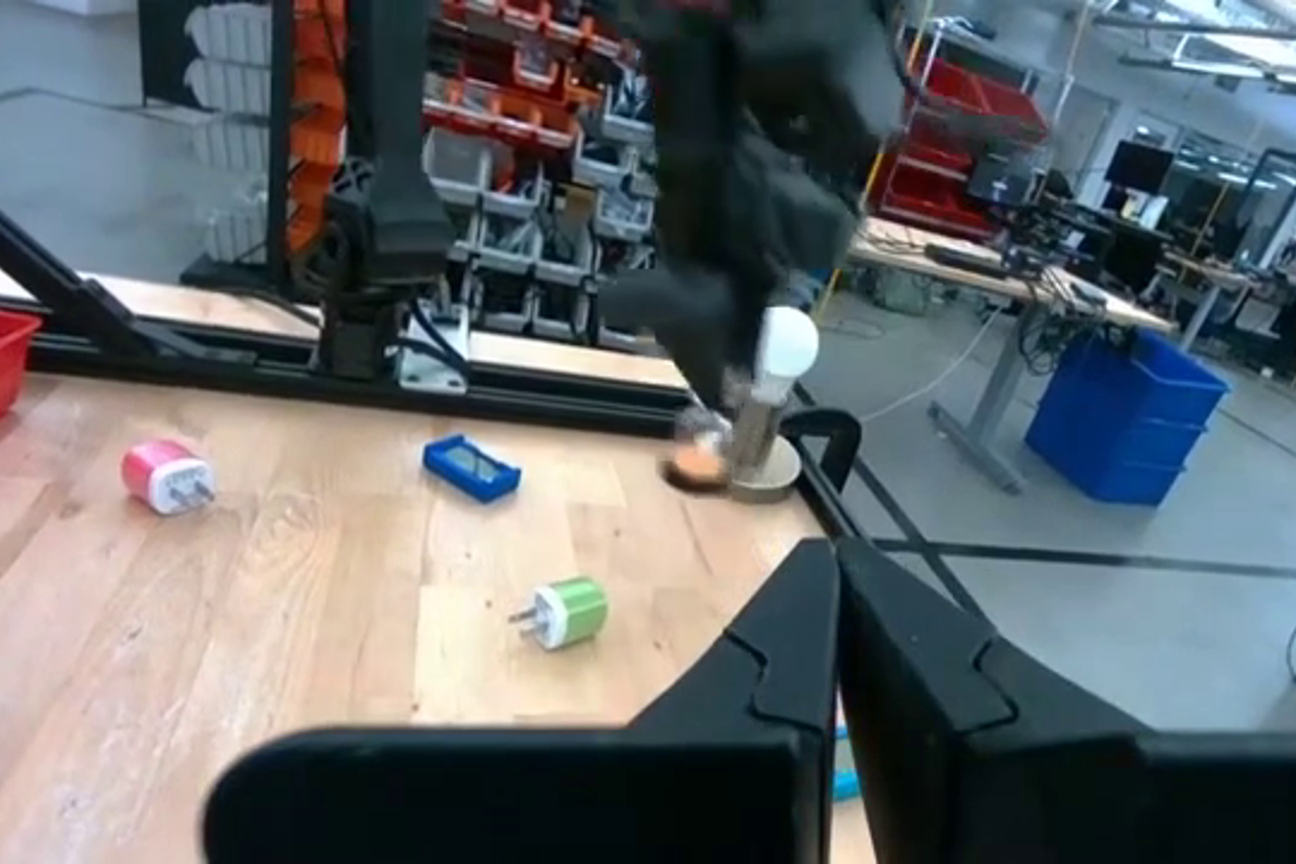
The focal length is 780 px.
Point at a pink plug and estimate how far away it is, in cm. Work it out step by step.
Location: (166, 478)
Edge pixels: (168, 440), (168, 514)
Size in pixels = 514 - 440 = 74 px
True size ~ 4.4 cm
Depth = focal length * true size / size in pixels = 780 * 4.4 / 74 = 46.4 cm
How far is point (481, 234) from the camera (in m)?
2.073
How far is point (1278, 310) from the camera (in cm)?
518.7
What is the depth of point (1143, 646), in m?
2.275
